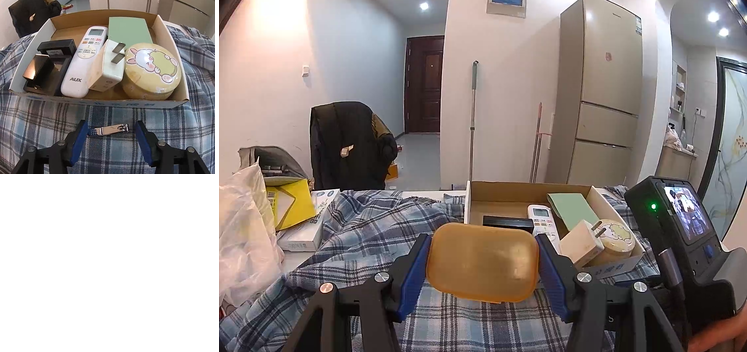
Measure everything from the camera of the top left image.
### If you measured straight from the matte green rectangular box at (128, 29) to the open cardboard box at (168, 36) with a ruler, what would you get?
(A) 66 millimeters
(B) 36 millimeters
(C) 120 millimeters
A

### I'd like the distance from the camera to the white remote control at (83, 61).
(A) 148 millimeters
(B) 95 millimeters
A

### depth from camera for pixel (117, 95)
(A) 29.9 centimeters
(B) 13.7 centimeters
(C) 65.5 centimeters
B

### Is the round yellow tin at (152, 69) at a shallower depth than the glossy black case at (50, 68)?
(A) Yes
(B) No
A

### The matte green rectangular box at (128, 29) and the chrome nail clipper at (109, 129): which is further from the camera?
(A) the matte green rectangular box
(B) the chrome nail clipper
A

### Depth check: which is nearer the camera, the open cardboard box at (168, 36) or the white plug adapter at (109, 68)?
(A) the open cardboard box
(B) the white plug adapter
B

